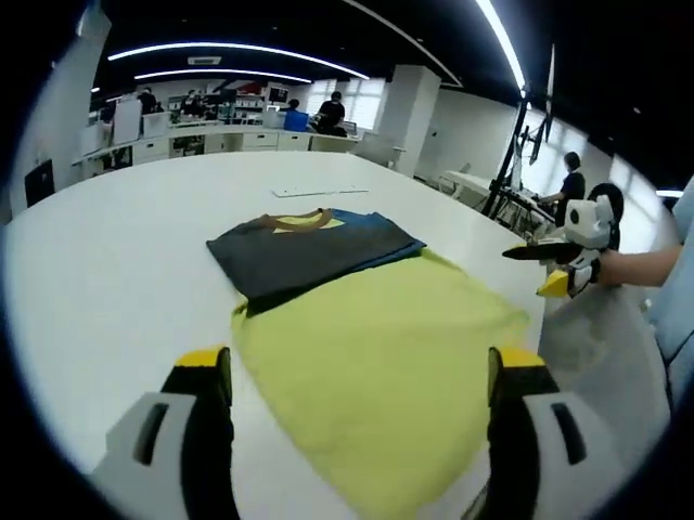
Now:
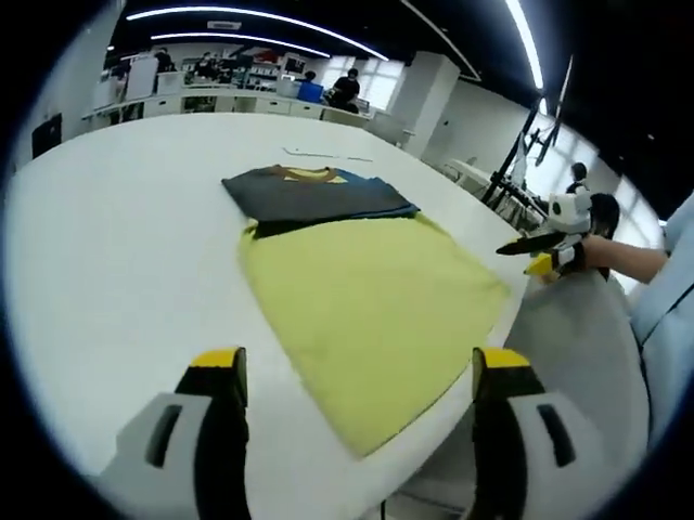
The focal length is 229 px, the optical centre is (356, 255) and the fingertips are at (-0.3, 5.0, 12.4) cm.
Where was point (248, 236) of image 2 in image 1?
[240, 317]
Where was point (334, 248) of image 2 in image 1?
[338, 316]
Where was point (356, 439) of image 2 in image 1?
[376, 516]
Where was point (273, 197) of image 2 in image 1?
[264, 260]
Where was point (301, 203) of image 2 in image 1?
[296, 262]
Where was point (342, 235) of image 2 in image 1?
[344, 294]
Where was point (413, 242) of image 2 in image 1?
[423, 285]
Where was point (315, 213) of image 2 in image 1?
[311, 275]
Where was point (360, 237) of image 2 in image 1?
[364, 292]
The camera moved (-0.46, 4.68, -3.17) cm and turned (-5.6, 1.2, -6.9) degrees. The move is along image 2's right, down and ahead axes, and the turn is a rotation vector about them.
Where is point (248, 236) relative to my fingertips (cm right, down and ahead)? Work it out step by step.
Same point in image 1: (240, 317)
Lens distortion: too large to triangulate
Estimated depth ≈ 23.8 cm
Right of the camera ≈ -12.2 cm
Down from the camera ≈ -2.1 cm
Offset = (right, down, depth) - fingertips = (-12.2, -2.1, 23.8) - (-0.3, 5.0, 12.4) = (-11.9, -7.1, 11.4) cm
If I closed now, would that point be between the fingertips? no
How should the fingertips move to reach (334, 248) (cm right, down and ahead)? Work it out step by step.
Same point in image 1: (338, 316)
Lens distortion: small
With the camera's turn undone = (338, 316) rotated by (5.6, -1.2, 6.9) degrees = (328, 290)
Disparity in y = 290 - 248 = 42 px
Pixels from centre = 290 - 255 = 35 px
Depth = (focal length · move down - pixels from centre · move ahead) / disparity = (229 · 4.68 - 35 · (-3.17)) / 42 = (1071.72 - (-110.95)) / 42 = 1182.67 / 42 = 28.2 cm
Right of the camera = (x - centre x) · depth / focal length = (334 - 356) · 28.2 / 229 = -2.7 cm
Down from the camera = (y - centre y) · depth / focal length = (248 - 255) · 28.2 / 229 = -0.9 cm
Offset = (right, down, depth) - fingertips = (-2.7, -0.9, 28.2) - (-0.3, 5.0, 12.4) = (-2.4, -5.9, 15.8) cm
If I closed now, would that point be between the fingertips? no
